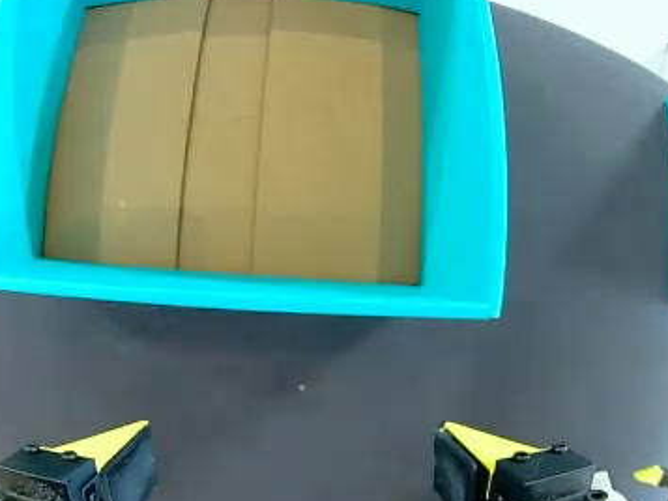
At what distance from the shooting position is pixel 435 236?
31.9cm

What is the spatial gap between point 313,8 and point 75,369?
1.402ft

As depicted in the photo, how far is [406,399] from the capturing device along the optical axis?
1.150 feet

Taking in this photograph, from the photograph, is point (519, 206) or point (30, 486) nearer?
point (30, 486)

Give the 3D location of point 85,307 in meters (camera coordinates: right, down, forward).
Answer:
(-0.233, 0.051, 0.317)

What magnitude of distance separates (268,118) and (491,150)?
0.649 feet

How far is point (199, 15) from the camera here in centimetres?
32.9

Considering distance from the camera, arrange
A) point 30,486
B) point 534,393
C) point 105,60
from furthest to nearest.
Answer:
point 534,393 > point 105,60 > point 30,486

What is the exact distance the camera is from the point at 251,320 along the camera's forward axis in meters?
0.335

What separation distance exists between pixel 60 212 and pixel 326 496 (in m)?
0.385

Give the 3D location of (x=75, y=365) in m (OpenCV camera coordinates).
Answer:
(-0.251, 0.109, 0.315)

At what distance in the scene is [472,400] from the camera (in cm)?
35.8

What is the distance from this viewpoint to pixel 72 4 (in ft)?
0.939

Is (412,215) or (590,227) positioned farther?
(590,227)

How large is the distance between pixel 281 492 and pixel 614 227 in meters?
0.470

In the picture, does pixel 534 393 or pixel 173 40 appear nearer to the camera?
pixel 173 40

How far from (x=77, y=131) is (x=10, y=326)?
215mm

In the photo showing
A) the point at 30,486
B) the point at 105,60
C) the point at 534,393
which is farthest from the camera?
the point at 534,393

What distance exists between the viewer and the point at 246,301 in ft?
0.652

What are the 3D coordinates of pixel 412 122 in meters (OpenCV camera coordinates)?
(0.074, -0.119, 0.351)

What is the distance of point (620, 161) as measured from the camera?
0.386m

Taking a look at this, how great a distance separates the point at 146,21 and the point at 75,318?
308 mm

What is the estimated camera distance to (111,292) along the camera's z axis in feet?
0.622
